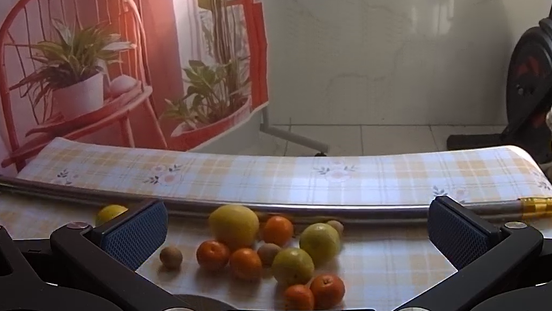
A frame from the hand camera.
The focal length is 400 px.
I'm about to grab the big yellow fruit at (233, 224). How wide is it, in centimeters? 6.0 cm wide.
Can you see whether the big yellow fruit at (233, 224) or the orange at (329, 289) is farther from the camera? I'd go with the big yellow fruit.
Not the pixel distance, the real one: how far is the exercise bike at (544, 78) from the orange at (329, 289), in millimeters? The distance is about 1046 mm.
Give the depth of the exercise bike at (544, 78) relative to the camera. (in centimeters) It's roughly 107.8 cm from the lens.
